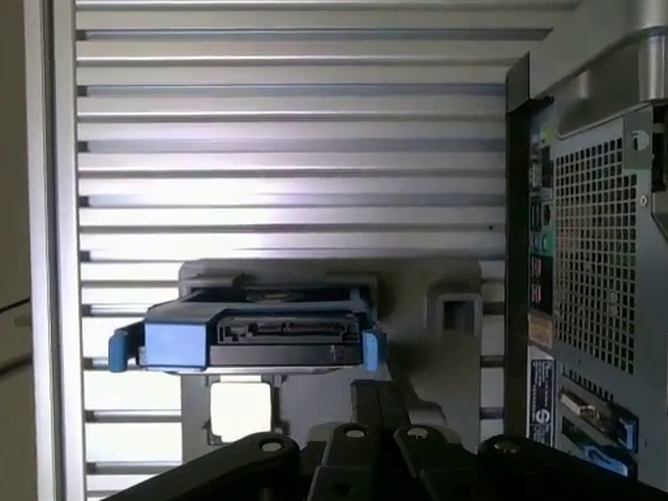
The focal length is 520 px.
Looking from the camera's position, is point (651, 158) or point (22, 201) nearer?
point (651, 158)

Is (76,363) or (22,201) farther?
(22,201)

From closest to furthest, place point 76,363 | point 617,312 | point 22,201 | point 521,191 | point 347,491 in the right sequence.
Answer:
1. point 347,491
2. point 617,312
3. point 521,191
4. point 76,363
5. point 22,201

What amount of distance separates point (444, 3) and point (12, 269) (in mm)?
1211

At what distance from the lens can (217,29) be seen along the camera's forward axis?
36.9 centimetres

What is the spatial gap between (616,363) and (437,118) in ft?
0.667

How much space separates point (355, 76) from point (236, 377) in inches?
9.02

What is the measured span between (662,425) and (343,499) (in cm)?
18.8

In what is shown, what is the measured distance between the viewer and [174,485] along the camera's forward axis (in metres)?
0.094

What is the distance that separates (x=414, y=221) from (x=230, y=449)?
0.284 meters

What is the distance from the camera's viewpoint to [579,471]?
0.325ft

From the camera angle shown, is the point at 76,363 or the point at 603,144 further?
the point at 76,363

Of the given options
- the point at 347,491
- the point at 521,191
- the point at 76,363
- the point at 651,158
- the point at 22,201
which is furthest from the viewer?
the point at 22,201

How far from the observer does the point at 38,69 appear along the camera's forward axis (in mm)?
370

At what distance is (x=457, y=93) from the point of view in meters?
0.369

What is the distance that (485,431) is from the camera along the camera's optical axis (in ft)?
1.241

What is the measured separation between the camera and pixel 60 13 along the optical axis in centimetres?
37.1

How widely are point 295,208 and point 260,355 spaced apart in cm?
16.9

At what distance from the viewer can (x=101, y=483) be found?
38.2cm

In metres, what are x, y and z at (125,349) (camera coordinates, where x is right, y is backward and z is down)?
(-0.087, -0.216, 0.041)

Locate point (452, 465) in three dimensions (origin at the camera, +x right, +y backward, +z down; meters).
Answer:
(0.023, -0.100, 0.042)

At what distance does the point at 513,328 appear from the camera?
1.180 ft

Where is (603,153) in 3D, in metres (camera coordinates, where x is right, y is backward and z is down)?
(0.135, -0.257, -0.049)
